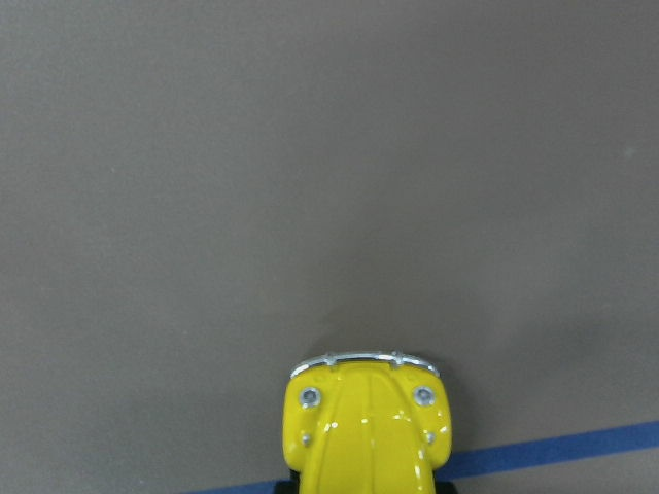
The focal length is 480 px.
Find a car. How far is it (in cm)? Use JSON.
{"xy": [367, 424], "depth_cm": 12.5}
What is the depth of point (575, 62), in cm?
14.0
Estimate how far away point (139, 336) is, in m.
0.152
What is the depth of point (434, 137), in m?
0.143
